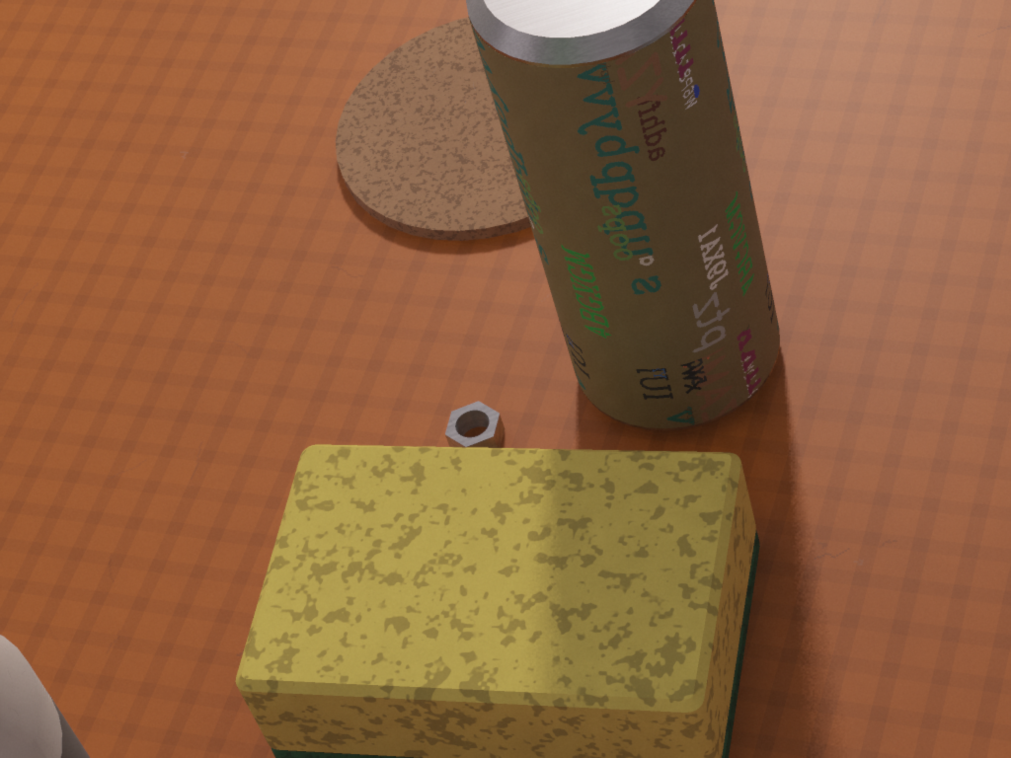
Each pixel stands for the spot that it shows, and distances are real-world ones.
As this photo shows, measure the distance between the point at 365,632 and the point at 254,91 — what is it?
233 mm

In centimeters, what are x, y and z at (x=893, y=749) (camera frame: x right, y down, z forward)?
(8.6, 8.2, 55.9)

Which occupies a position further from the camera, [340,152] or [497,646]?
[340,152]

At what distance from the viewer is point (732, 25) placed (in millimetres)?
720

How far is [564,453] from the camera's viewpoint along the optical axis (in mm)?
587

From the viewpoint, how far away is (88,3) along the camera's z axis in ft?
2.585

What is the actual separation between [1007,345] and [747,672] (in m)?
0.112

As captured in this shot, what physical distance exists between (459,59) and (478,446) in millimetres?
145

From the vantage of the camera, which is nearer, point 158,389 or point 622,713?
point 622,713

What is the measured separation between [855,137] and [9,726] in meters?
0.302

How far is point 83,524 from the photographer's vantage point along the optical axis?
0.651 m

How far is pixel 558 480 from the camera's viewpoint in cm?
58.2

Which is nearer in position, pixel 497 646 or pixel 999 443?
pixel 497 646

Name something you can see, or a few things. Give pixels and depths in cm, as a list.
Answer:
- sponge (505,604): 56.3 cm

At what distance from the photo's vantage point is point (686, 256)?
57.9 centimetres

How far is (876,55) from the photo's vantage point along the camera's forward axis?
0.699 m

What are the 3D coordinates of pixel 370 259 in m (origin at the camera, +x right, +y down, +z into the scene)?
(-0.037, -0.033, 0.691)

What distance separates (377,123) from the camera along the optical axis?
28.29 inches
